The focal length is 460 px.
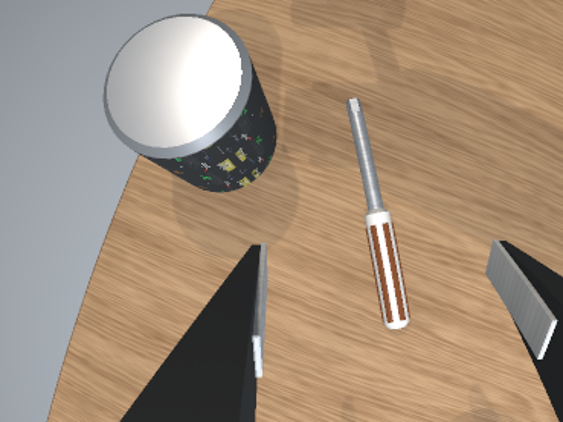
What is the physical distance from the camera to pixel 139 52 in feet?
0.672

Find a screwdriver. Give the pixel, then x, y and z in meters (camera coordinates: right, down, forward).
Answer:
(379, 229), at (0.059, 0.011, 0.276)

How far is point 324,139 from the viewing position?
303mm

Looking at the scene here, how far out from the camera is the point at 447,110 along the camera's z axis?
0.297 m

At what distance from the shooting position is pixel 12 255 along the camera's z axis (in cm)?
122.5

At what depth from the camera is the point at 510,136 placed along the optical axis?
290mm

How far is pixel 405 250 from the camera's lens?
11.40 inches

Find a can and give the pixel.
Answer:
(191,102)

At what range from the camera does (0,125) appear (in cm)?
128.1

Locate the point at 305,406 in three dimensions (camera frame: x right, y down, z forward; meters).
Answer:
(0.015, 0.128, 0.284)

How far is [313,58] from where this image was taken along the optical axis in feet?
1.019
